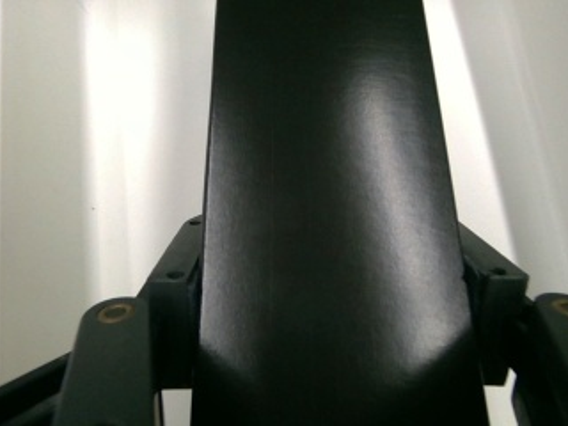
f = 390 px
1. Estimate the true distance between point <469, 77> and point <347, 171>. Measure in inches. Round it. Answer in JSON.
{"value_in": 5}
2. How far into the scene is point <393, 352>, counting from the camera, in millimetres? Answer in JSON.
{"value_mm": 63}
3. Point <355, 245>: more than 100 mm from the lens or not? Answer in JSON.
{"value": false}
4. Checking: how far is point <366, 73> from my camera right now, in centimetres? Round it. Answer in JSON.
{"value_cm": 7}
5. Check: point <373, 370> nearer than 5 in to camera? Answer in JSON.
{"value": true}
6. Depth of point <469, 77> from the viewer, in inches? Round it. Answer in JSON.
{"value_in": 7}
